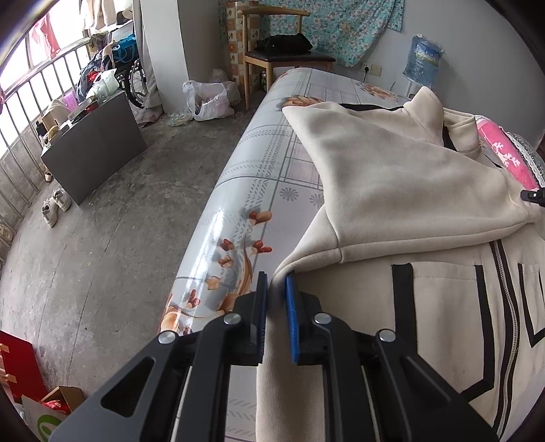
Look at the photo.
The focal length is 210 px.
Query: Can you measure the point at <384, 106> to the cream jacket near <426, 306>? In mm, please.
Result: 360
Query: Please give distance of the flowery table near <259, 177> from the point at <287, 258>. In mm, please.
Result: 86
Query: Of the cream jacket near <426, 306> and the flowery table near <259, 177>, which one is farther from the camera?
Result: flowery table
